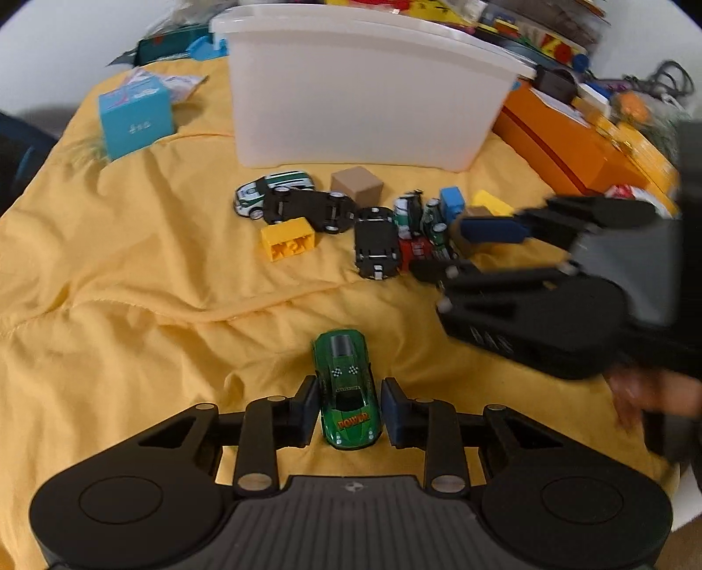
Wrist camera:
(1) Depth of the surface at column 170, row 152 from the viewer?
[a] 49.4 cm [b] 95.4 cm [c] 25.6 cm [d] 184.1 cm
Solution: c
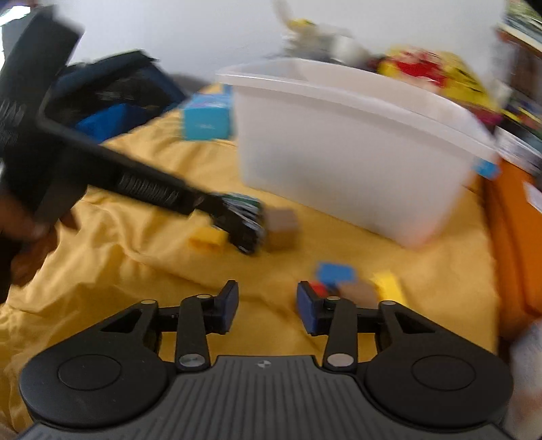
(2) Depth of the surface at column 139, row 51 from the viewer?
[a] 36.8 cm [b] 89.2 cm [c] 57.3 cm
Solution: c
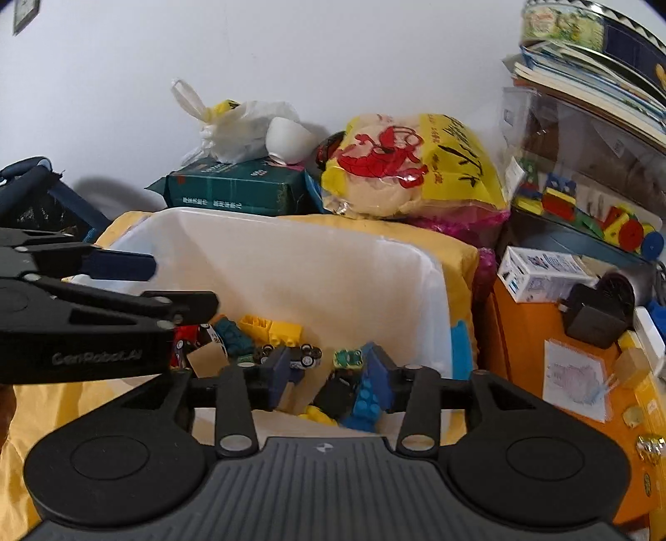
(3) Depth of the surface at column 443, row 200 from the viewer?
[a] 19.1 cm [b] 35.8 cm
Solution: b
